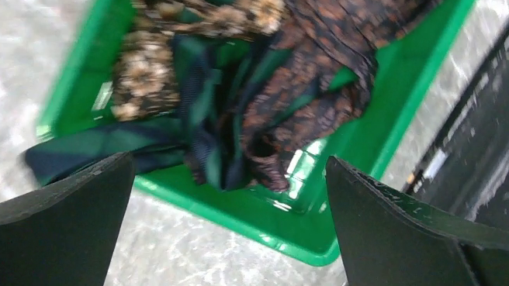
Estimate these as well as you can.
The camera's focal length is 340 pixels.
1. How far would my fingertips travel in a straight line to get to the dark green compartment tray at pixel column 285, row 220? Round it.
6 inches
